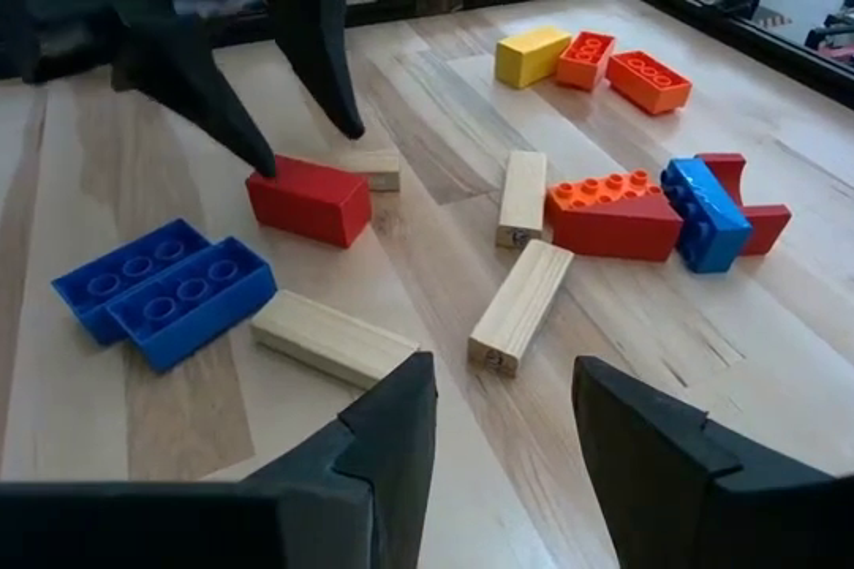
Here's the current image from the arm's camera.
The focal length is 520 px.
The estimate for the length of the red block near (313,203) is 7 cm.
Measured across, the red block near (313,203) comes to 4 cm.
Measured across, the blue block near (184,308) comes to 4 cm.
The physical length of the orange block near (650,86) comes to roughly 7 cm.
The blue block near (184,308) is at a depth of 23 cm.
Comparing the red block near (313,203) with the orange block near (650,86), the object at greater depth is the orange block.
